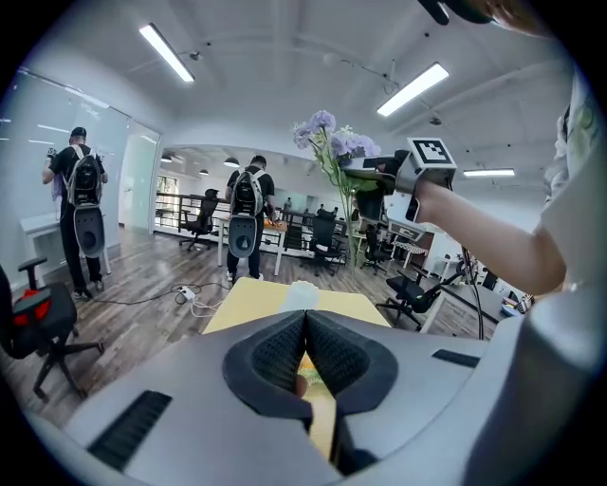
**Question:** How far is the spot at (388,311) from where the picture was taken in centimeters? Don't use digits.
**Answer:** One hundred ninety-seven centimetres

**Question:** Camera-to-spot at (406,135) range in centimeters? Don't use digits.
**Answer:** Two hundred ninety-three centimetres

**Question:** How far from the spot at (377,189) is the spot at (331,223) in centimeters? Don't use digits.
**Answer:** Two hundred ninety-one centimetres

**Question:** Guess how far the spot at (221,263) is from the lens. Use centimeters. Don't use digits.
**Answer:** Two hundred twenty-five centimetres

**Question:** What's the distance between the spot at (388,311) and the spot at (221,263) in centimeters? Don't use digits.
**Answer:** Two hundred eighty-eight centimetres

**Question:** How much distance separates the camera from the spot at (331,223) in centimeters? Don't use digits.
**Answer:** Three hundred eight centimetres

**Question:** Estimate the distance that separates the spot at (290,106) and the spot at (192,236). Use centimeters. Don't use digits.
**Answer:** Three hundred ninety-eight centimetres

